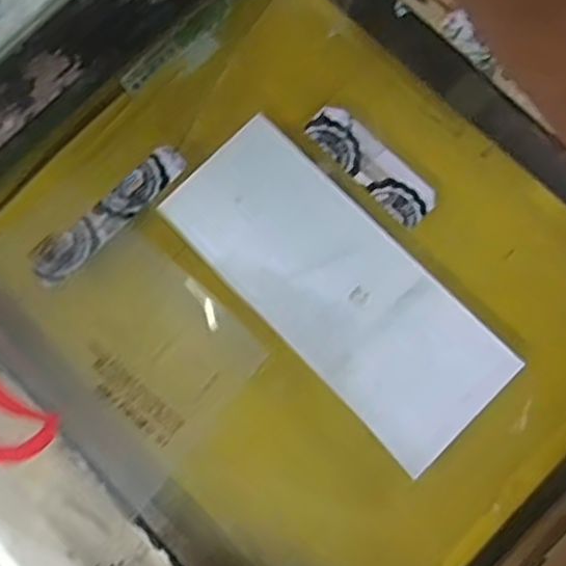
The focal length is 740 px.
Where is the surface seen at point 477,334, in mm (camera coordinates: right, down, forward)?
(150, 40, 569)

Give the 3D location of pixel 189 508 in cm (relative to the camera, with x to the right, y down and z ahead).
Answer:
(-7.2, 17.5, 58.3)

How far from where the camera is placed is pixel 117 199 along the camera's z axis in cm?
61.4

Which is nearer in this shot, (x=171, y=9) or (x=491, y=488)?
(x=491, y=488)

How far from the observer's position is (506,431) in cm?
59.9

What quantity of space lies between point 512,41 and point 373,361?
33.4 cm

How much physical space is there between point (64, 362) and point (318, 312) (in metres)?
0.203

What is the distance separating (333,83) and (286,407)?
290 mm

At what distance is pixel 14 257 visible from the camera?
0.611 meters

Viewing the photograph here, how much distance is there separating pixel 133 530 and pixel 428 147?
39.6 centimetres

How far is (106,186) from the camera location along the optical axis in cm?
62.5

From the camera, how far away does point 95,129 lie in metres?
0.637

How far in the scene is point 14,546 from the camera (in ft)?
1.883

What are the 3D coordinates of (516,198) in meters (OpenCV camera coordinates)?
(0.199, -0.072, 0.624)

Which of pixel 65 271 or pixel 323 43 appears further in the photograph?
pixel 323 43

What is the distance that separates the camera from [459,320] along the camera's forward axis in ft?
1.872

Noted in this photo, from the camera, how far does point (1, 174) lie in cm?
63.4

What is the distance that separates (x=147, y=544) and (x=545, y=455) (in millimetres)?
319

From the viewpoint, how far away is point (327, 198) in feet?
1.974

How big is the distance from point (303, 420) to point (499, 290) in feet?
0.642

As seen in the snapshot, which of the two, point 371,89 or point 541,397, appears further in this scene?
point 371,89
